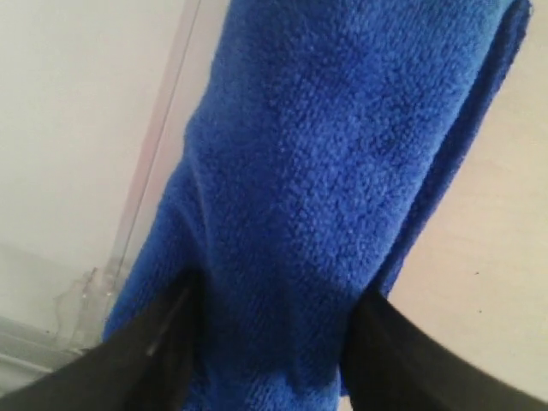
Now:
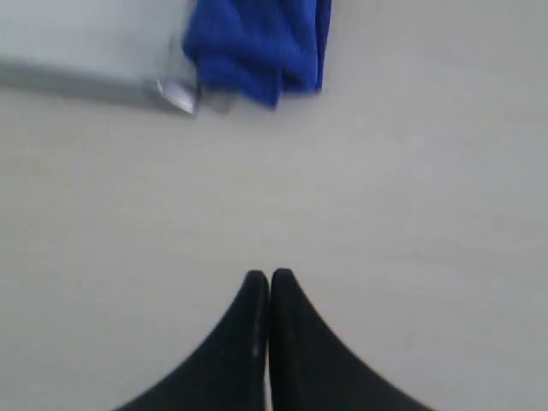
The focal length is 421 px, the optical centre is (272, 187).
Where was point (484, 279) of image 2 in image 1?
out of view
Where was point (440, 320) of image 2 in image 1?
out of view
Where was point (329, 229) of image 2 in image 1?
out of view
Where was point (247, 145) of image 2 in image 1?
out of view
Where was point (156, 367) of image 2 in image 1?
out of view
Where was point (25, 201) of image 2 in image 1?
out of view
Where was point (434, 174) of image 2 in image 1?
out of view
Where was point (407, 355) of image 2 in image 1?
out of view
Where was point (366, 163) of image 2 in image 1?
out of view
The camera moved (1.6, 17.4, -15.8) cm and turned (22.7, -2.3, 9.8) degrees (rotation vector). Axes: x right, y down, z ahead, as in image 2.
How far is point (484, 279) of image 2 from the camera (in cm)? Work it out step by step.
Match in image 1: out of view, so can't triangulate
Estimated depth ≈ 24.8 cm
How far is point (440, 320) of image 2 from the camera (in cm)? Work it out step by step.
Match in image 1: out of view, so can't triangulate
Estimated depth ≈ 24.5 cm
